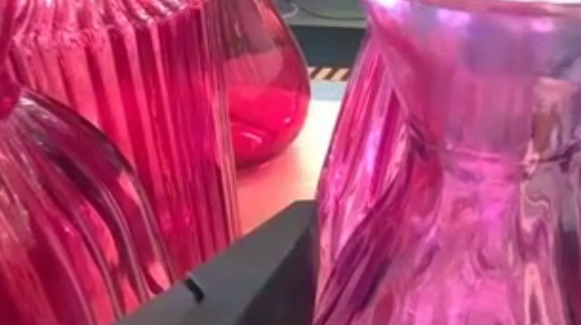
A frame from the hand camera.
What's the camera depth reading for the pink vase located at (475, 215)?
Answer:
~8.3 centimeters
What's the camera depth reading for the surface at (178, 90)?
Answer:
~15.2 centimeters
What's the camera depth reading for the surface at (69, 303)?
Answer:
~10.8 centimeters
